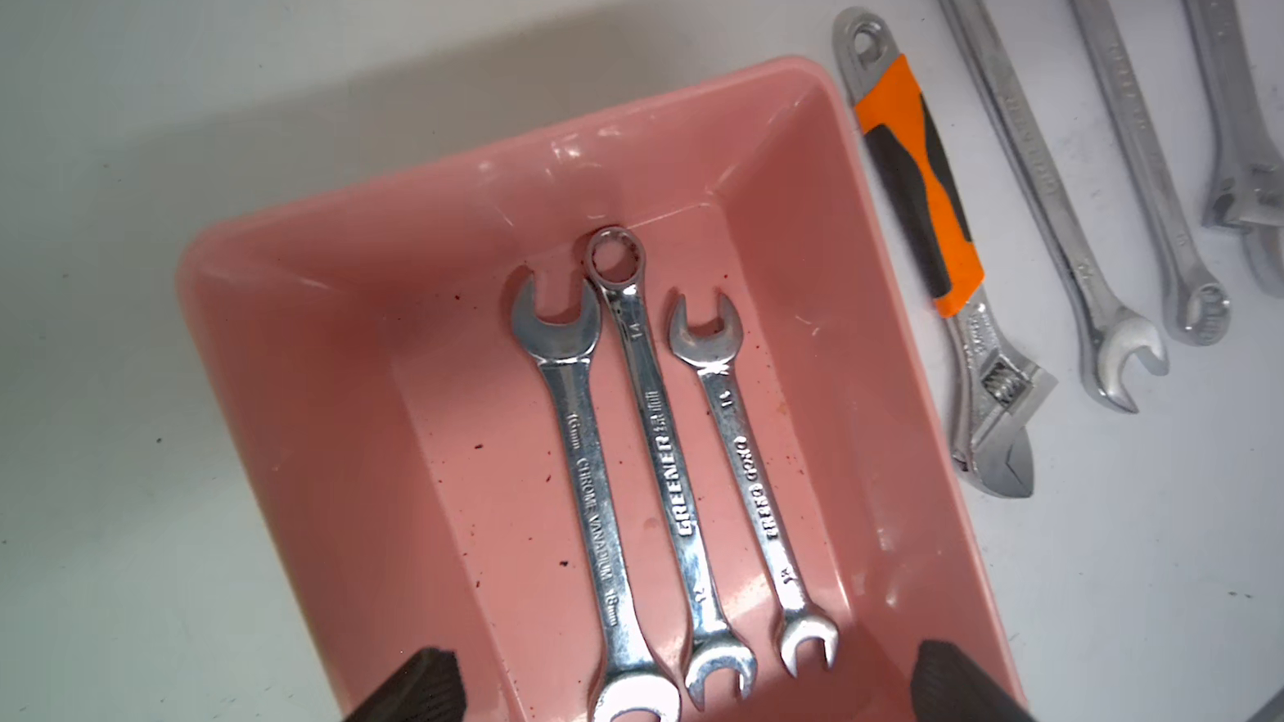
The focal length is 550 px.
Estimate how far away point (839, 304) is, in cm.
17.1
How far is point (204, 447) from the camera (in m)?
0.186
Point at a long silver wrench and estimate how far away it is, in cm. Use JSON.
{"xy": [1265, 204], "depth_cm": 27.9}
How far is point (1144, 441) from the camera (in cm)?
27.0
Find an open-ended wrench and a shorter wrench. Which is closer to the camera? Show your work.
Open-ended wrench: pixel (1118, 333), depth ≈ 26.2 cm
Shorter wrench: pixel (709, 354), depth ≈ 21.5 cm
Compare the depths: 21.5 < 26.2
Closer to the camera: shorter wrench
